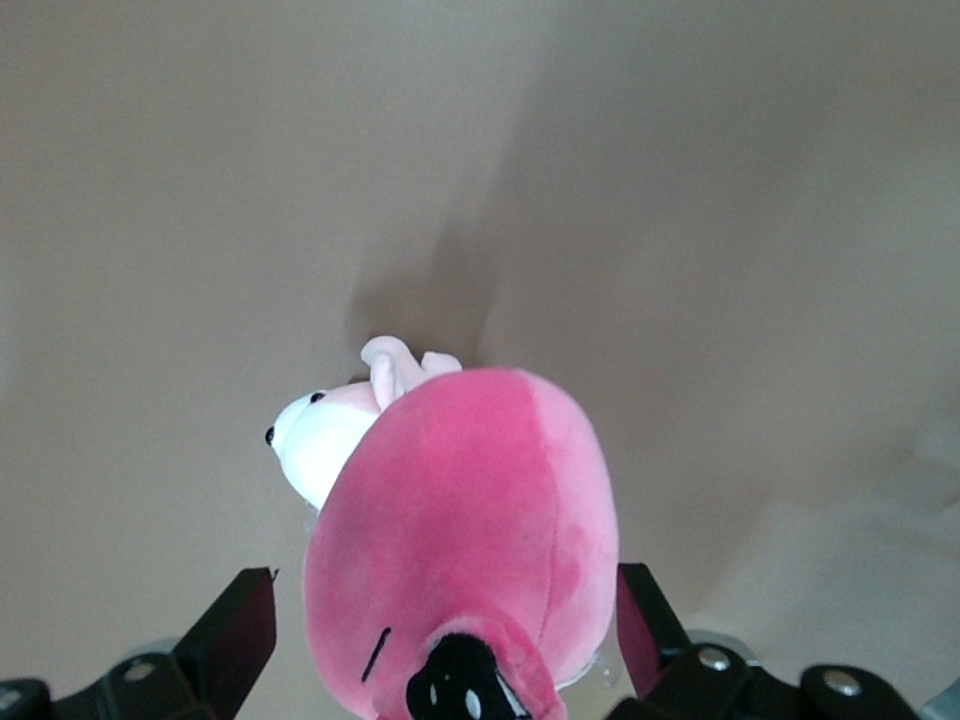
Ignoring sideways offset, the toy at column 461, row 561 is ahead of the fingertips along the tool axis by 10 millimetres.
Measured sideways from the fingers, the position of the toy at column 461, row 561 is 4 millimetres right.
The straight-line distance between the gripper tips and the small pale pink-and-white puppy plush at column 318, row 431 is 260 millimetres.
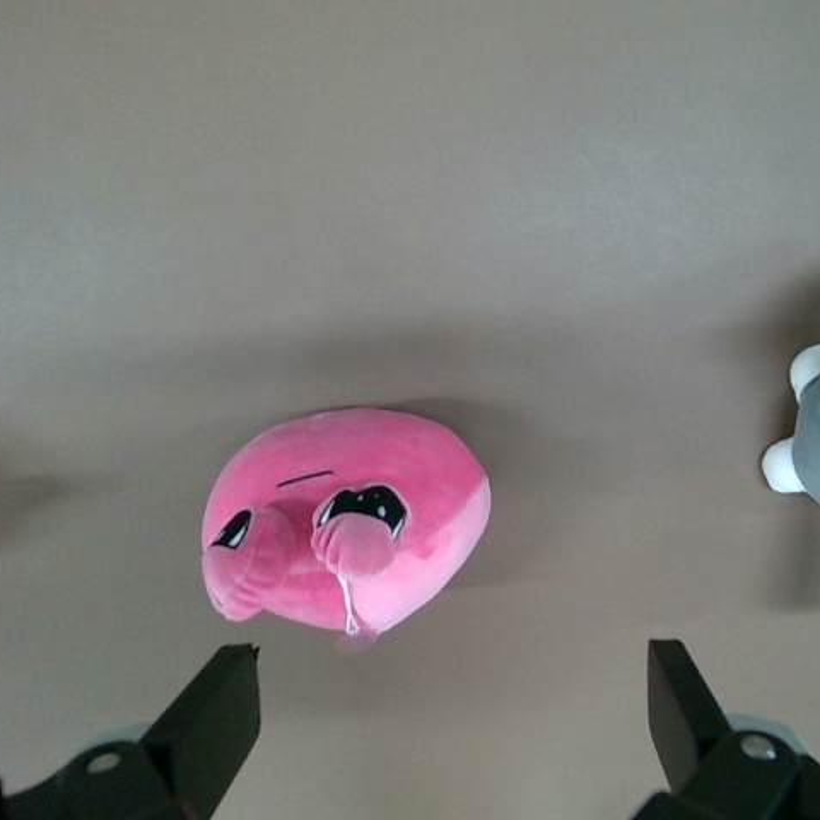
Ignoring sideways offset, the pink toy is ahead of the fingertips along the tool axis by 172 millimetres.
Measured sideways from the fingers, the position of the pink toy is 64 millimetres left.
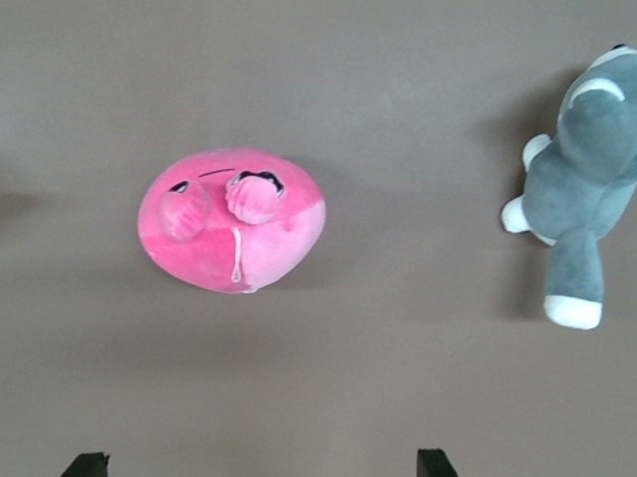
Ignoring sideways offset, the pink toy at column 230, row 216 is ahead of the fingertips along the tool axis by 316 millimetres.
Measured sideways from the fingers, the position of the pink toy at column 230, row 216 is 47 millimetres left.
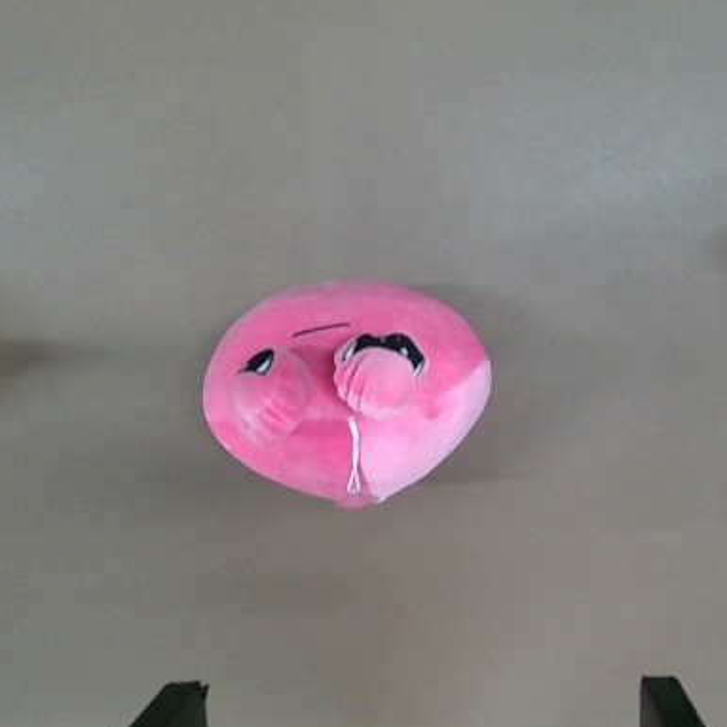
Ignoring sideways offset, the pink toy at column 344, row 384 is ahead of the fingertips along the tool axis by 233 millimetres.
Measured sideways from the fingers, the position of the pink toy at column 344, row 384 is 55 millimetres left.
